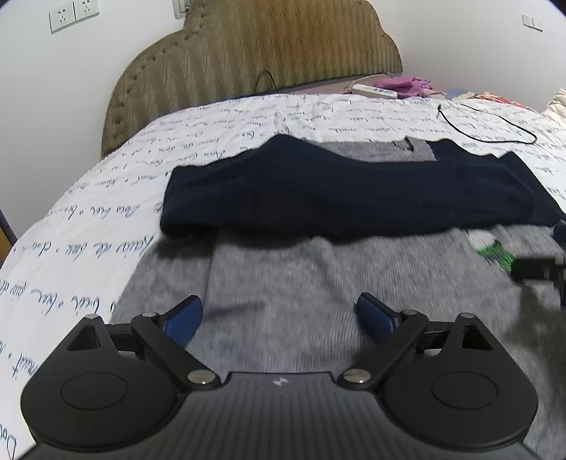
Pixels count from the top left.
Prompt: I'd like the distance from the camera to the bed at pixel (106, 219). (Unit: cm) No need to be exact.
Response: Approx. 25 centimeters.

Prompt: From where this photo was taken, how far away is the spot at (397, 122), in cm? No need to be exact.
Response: Approx. 42 centimeters.

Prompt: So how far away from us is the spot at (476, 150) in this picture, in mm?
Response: Approx. 315 millimeters.

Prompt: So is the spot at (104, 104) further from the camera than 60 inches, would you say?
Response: No.

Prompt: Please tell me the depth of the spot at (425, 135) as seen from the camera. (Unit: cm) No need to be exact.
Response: Approx. 37 centimeters.

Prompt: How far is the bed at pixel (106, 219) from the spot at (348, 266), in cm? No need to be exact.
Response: Approx. 26 centimeters.

